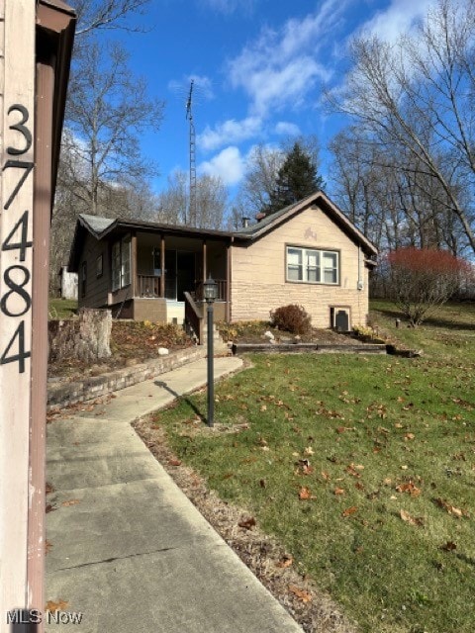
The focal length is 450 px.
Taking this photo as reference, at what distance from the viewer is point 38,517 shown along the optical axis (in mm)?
2238

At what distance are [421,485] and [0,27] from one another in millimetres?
4861

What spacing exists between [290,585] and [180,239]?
595 inches

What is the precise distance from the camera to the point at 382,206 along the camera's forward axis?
41.2 m

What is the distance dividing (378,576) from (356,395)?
5211 millimetres

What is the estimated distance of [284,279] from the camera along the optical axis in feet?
58.2

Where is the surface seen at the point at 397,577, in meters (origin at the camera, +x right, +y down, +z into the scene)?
(1.03, 1.68, 2.93)

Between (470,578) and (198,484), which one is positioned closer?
(470,578)

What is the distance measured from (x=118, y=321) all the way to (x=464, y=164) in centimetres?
1926

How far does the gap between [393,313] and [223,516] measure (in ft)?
75.0

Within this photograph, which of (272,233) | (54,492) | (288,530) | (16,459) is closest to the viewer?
(16,459)

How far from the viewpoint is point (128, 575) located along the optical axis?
2.86m

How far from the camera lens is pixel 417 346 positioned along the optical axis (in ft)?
52.2

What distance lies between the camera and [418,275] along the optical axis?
19.2 meters

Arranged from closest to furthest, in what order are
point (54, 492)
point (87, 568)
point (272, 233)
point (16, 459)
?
1. point (16, 459)
2. point (87, 568)
3. point (54, 492)
4. point (272, 233)

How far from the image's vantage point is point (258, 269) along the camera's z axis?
1741cm

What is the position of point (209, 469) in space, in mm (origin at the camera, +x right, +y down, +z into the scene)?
(-288, 1559, 4617)

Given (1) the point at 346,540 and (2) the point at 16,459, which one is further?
(1) the point at 346,540

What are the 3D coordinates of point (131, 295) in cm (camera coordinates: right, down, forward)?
(-364, -73, 1552)

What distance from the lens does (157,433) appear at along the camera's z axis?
19.0ft

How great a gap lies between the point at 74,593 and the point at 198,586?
729 mm

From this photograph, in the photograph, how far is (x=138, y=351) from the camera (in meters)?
10.4
